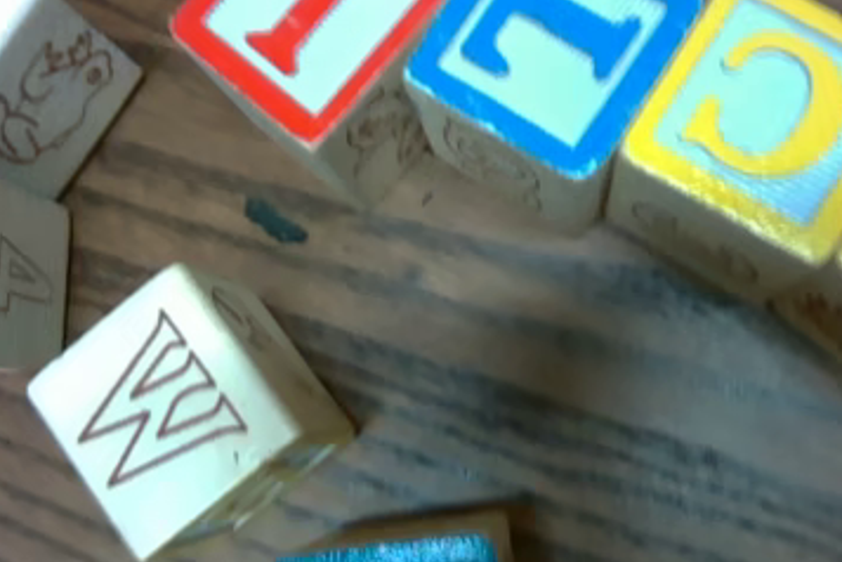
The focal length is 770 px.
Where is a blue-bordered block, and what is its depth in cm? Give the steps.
Pixel: (562, 24)
Edge pixels: (442, 13), (637, 108)
Apparent span = √((637 - 442)² + (108 - 13)²) = 217 px
Real span ≈ 2.9 cm
Distance = focal length × real span / apparent span = 770 × 2.9 / 217 = 10.3 cm
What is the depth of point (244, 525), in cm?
13.1
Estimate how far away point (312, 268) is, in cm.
13.4
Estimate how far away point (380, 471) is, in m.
0.129
